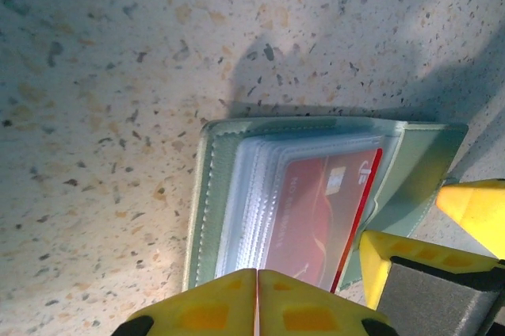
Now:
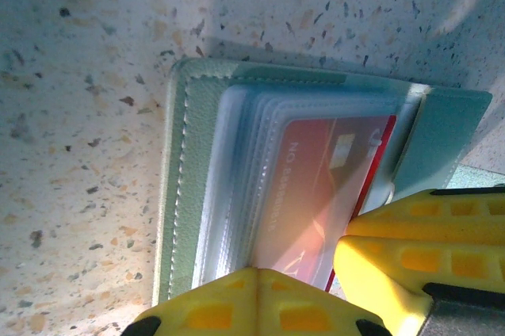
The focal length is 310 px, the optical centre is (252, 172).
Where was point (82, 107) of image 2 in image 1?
[29, 192]
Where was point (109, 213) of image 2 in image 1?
[62, 273]
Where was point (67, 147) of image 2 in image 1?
[18, 225]
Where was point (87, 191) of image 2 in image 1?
[40, 258]
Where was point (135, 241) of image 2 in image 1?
[90, 294]
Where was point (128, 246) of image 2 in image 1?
[83, 299]
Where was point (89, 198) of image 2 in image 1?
[42, 263]
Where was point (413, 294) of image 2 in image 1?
moved
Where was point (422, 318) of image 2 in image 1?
moved
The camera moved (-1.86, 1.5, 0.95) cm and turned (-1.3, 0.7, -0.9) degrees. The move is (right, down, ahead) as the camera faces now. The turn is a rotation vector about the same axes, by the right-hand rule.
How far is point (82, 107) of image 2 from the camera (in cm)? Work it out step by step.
In image 1: (29, 192)
Lens distortion: small
Corrected for the turn = (29, 192) rotated by (1.3, -0.7, 0.9) degrees = (23, 182)
Disparity in y = 182 - 107 = 75 px
Pixels from centre = 182 - 172 = 10 px
Depth = (focal length * move down - pixels from centre * move ahead) / disparity = (310 * 1.5 - 10 * 0.95) / 75 = (465 - 9.5) / 75 = 455.5 / 75 = 6.1 cm
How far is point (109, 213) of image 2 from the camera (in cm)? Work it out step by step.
In image 1: (62, 273)
Lens distortion: small
Corrected for the turn = (62, 273) rotated by (1.3, -0.7, 0.9) degrees = (57, 263)
Disparity in x = 57 - 109 = -52 px
Pixels from centre = 57 - 252 = -195 px
Depth = (focal length * move right - pixels from centre * move ahead) / disparity = (310 * (-1.86) - (-195) * 0.95) / (-52) = (-576.6 - (-185.25)) / (-52) = -391.35 / (-52) = 7.5 cm
